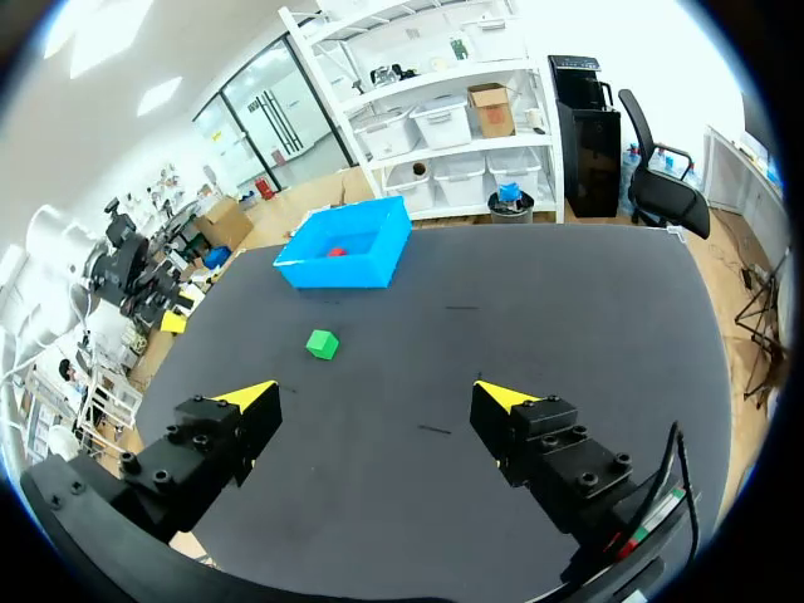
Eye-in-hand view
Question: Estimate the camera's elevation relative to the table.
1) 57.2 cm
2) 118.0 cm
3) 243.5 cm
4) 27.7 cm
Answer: 4

